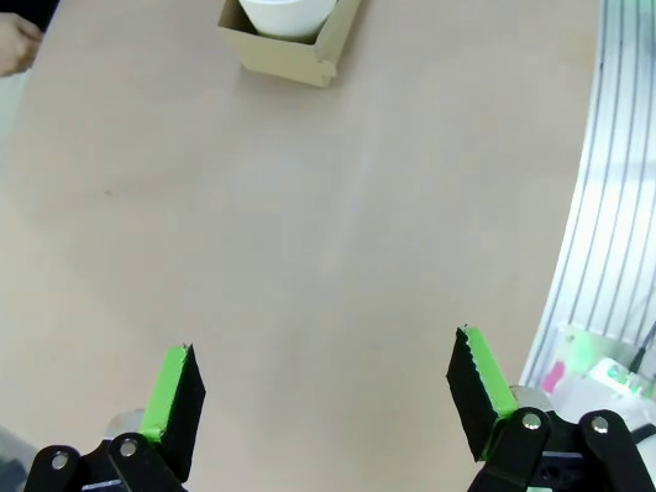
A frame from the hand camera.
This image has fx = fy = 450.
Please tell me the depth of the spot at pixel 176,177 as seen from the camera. 16.2 inches
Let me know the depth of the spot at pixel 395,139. 15.5 inches
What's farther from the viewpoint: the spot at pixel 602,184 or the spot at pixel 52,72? the spot at pixel 602,184
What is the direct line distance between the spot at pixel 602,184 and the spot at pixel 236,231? 18.3 inches
